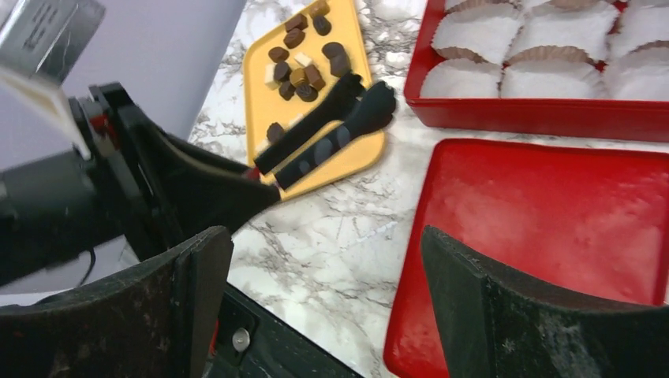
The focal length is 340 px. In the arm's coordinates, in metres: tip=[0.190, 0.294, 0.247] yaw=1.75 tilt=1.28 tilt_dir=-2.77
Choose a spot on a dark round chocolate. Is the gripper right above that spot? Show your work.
Dark round chocolate: at (308, 94)
Where the gripper would land: (458, 279)
Gap right in the image: about -0.170 m
Gap up in the image: about 0.266 m
Image right, in the arm's axes = (cos(yaw), sin(yaw)) = (cos(1.75), sin(1.75)) = (-0.178, 0.984)
Image up, in the arm's axes = (-sin(yaw), cos(yaw)) = (-0.984, -0.178)
Move = gap right * image right + gap up * image up = -0.170 * (-0.178, 0.984) + 0.266 * (-0.984, -0.178) = (-0.231, -0.215) m
Target = tip + move = (0.190, 0.294) + (-0.231, -0.215) = (-0.041, 0.079) m
Distance to move = sqrt((-0.231)^2 + (-0.215)^2) = 0.316 m
Lined up (within 0.02 m)? 0.316 >= 0.02, so no
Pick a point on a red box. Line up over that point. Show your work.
Red box: at (588, 118)
Where the gripper would land: (458, 279)
Gap right in the image: about 0.129 m
Gap up in the image: about 0.117 m
Image right, in the arm's axes = (cos(yaw), sin(yaw)) = (cos(1.75), sin(1.75)) = (-0.178, 0.984)
Image up, in the arm's axes = (-sin(yaw), cos(yaw)) = (-0.984, -0.178)
Move = gap right * image right + gap up * image up = 0.129 * (-0.178, 0.984) + 0.117 * (-0.984, -0.178) = (-0.138, 0.106) m
Target = tip + move = (0.190, 0.294) + (-0.138, 0.106) = (0.052, 0.400) m
Distance to move = sqrt((-0.138)^2 + 0.106^2) = 0.174 m
Lined up already (within 0.02 m)? 0.174 >= 0.02, so no
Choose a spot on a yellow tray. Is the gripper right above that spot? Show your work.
Yellow tray: at (270, 109)
Where the gripper would land: (458, 279)
Gap right in the image: about -0.253 m
Gap up in the image: about 0.275 m
Image right, in the arm's axes = (cos(yaw), sin(yaw)) = (cos(1.75), sin(1.75)) = (-0.178, 0.984)
Image up, in the arm's axes = (-sin(yaw), cos(yaw)) = (-0.984, -0.178)
Move = gap right * image right + gap up * image up = -0.253 * (-0.178, 0.984) + 0.275 * (-0.984, -0.178) = (-0.226, -0.298) m
Target = tip + move = (0.190, 0.294) + (-0.226, -0.298) = (-0.036, -0.004) m
Distance to move = sqrt((-0.226)^2 + (-0.298)^2) = 0.374 m
Lined up (within 0.02 m)? 0.374 >= 0.02, so no
